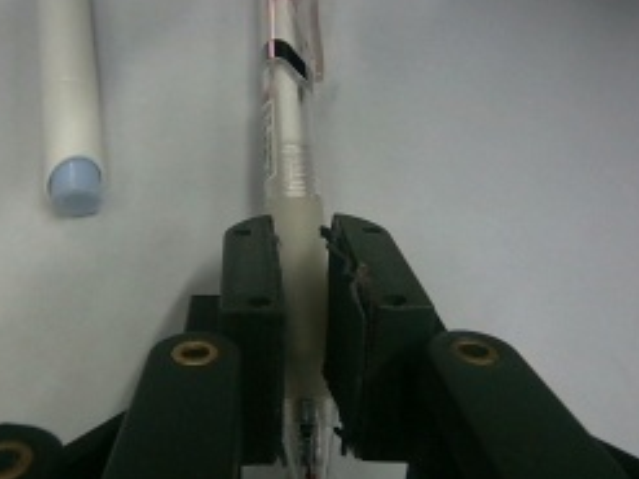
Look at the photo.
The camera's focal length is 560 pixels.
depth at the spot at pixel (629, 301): 12.5 centimetres
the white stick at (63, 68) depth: 12.1 centimetres
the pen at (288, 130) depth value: 10.5 centimetres
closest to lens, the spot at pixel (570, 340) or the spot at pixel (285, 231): the spot at pixel (285, 231)
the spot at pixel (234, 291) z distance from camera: 7.9 centimetres
